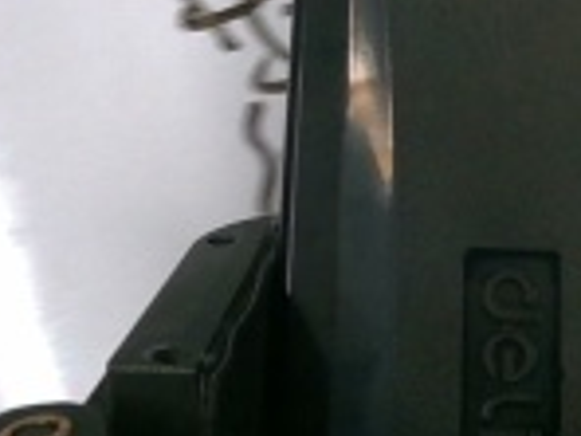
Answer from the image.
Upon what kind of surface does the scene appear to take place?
A smooth, whitish surface
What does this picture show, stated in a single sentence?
The picture is a blurry close-up of a dark, lettered object beside a black angular part, with dark squiggly marks on a pale surface behind them.
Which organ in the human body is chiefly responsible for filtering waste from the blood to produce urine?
The kidney
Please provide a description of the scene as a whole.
A large dark object with raised lettering in a recessed panel fills the right side of the view, and a shiny strip runs along it near its left edge. A black angular part with small holes is at the lower left, set against a pale background. Thin, dark, wavy marks are visible on the pale area near the top.
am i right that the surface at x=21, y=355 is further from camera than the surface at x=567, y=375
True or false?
true
